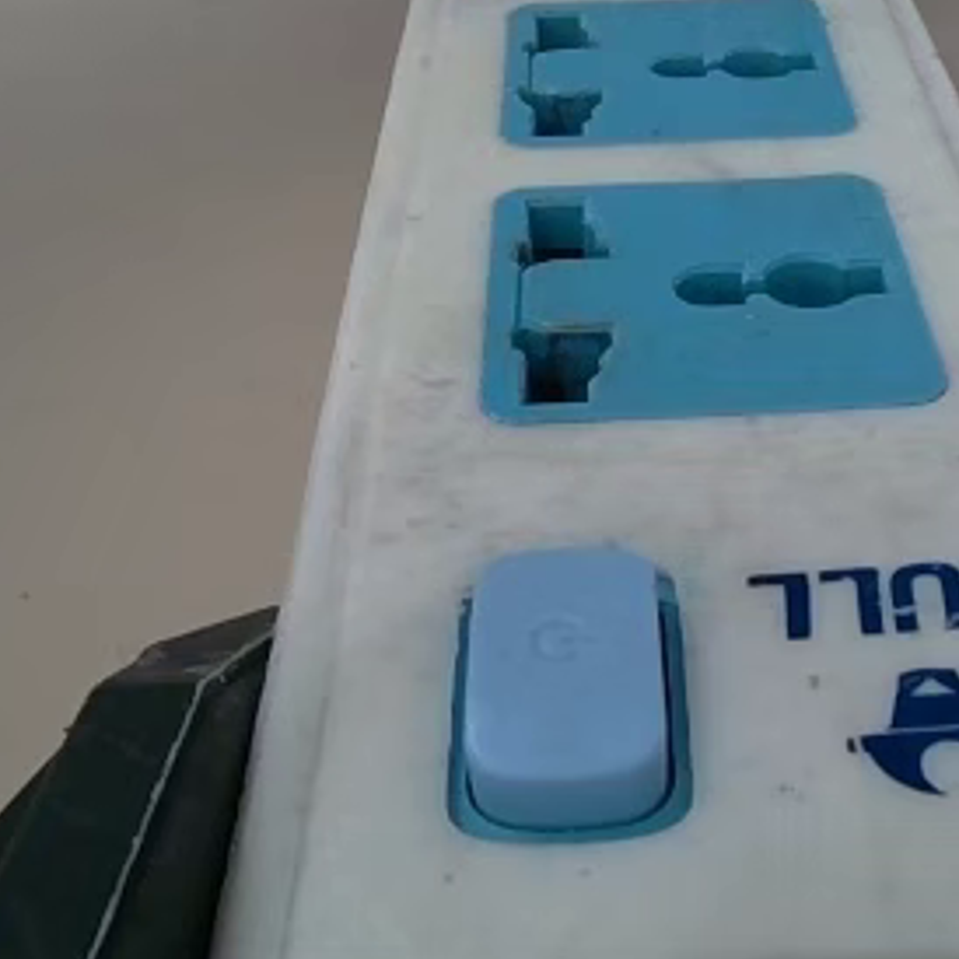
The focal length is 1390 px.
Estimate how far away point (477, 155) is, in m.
0.122
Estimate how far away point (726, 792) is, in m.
0.070
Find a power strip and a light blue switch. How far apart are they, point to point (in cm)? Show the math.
Power strip: at (775, 841), depth ~ 6.8 cm
Light blue switch: at (565, 701), depth ~ 7.0 cm
Difference across the image ~ 1.2 cm
Depth difference = 7.0 - 6.8 = 0.2 cm
Total distance = sqrt(difference across the image**2 + depth difference**2) = sqrt(1.2**2 + 0.2**2) = 1.2 cm
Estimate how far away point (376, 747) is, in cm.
7.2
